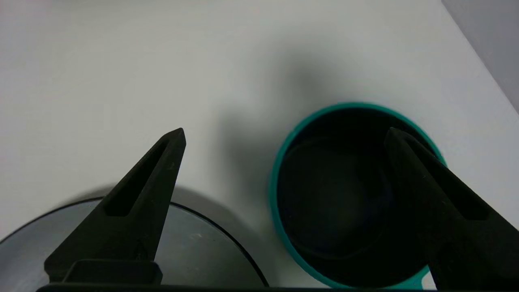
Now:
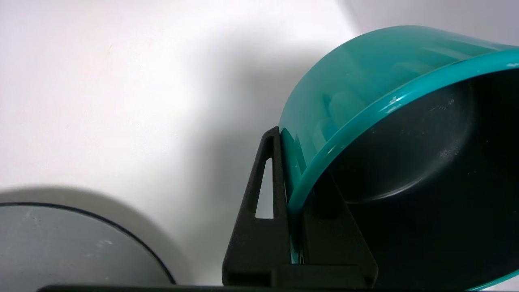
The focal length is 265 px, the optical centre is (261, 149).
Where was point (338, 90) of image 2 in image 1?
moved
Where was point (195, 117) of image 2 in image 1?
[275, 111]
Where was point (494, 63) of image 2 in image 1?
moved
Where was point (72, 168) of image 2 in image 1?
hidden
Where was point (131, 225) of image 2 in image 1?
[220, 219]
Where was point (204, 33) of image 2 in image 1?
[280, 27]
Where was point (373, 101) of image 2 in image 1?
moved
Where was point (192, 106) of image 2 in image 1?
[272, 100]
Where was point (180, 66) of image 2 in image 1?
[259, 61]
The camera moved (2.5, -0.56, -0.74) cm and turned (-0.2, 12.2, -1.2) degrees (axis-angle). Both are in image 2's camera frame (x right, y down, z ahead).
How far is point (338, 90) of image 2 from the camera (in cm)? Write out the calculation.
Match in image 1: it moved, so can't triangulate
Depth by eye ≈ 7.0 cm
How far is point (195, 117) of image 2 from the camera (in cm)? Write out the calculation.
Match in image 1: (275, 111)
Lens distortion: small
Without the rotation = (275, 111) rotated by (0.2, -12.2, 1.2) degrees = (219, 109)
Shift in x = 219 − 195 = 24 px
Pixels from centre = 219 − 261 = -42 px
Depth = (focal length × move right − pixels from centre × move ahead) ÷ shift = (265 × 2.5 − (-42) × (-0.74)) ÷ 24 = (662.5 − 31.08) ÷ 24 = 631.42 ÷ 24 = 26.3 cm
